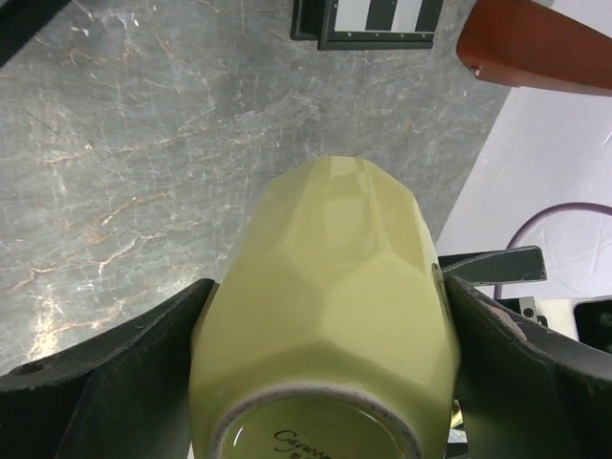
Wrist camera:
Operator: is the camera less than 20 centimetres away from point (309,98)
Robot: No
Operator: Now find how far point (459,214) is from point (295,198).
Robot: Around 72.7 centimetres
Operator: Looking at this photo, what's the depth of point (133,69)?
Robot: Around 29.0 centimetres
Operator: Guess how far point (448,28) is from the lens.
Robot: Around 48.4 centimetres
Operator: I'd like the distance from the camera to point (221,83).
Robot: Around 33.7 centimetres
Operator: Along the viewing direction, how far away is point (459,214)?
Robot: Around 79.1 centimetres
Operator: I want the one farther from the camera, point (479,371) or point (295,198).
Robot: Point (295,198)
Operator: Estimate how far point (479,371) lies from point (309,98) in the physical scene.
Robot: Around 34.8 centimetres
